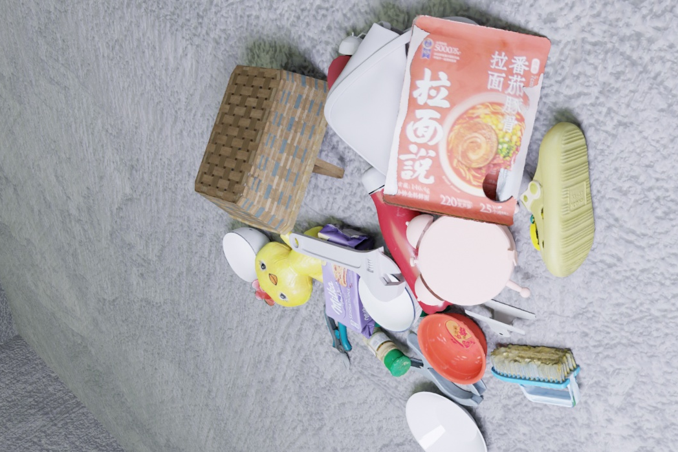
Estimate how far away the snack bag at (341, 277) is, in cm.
104.6
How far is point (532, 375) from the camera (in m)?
0.849
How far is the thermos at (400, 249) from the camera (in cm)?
90.1
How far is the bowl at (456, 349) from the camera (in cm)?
95.4
